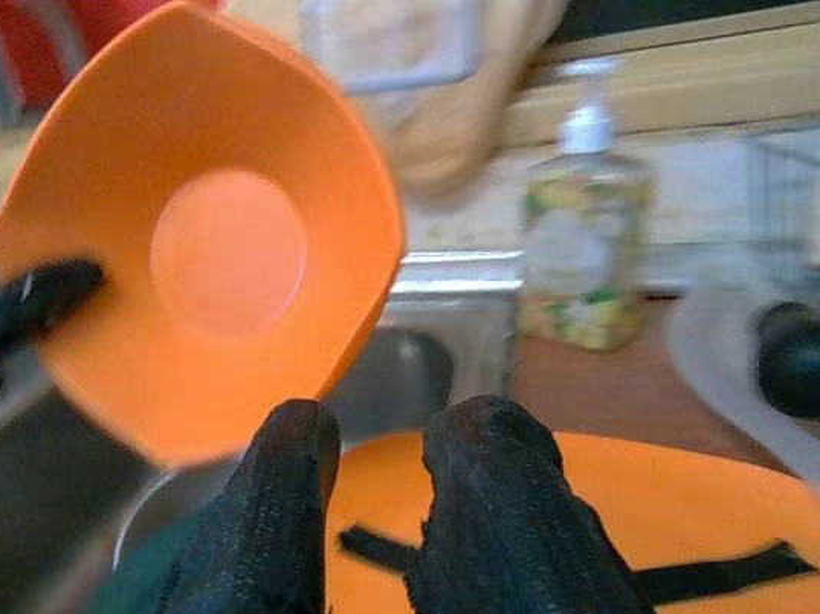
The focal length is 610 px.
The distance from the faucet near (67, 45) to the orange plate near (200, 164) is 38 cm.
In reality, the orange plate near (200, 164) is 19 cm wide.
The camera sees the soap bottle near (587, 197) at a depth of 39 cm.
